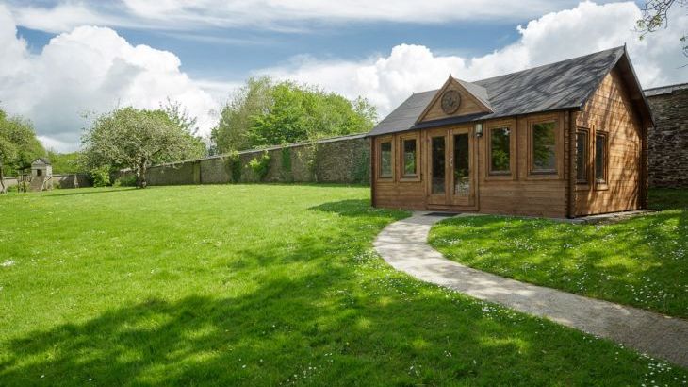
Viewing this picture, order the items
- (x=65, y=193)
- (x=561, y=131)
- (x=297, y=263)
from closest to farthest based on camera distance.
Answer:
1. (x=297, y=263)
2. (x=561, y=131)
3. (x=65, y=193)

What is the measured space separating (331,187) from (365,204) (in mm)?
9536

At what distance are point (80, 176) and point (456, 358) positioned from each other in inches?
2627

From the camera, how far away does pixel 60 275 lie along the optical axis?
8352 mm

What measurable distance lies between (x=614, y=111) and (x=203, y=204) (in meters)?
16.8

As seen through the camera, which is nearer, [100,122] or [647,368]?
[647,368]

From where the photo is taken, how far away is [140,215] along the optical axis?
15508 millimetres

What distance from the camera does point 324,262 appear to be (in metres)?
8.33

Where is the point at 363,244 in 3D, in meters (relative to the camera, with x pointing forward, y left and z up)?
(9.92, -0.46, -1.21)

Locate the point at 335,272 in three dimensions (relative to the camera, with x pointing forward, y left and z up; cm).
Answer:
(767, 15, -144)

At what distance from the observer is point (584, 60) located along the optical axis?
14.4m

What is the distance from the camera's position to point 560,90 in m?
13.2

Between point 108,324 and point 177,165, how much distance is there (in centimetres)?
4861

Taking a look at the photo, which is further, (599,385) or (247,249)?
(247,249)

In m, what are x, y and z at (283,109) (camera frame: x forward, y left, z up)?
(60.09, 8.71, 12.08)

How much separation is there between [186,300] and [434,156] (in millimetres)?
11264

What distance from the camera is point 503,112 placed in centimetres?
1367

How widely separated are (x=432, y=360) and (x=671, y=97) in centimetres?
1896

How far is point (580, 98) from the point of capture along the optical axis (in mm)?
12094

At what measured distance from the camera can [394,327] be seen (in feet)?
17.5

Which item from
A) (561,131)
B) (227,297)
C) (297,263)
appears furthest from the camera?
(561,131)

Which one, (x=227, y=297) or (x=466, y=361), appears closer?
(x=466, y=361)

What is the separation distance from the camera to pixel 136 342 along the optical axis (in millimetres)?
5531
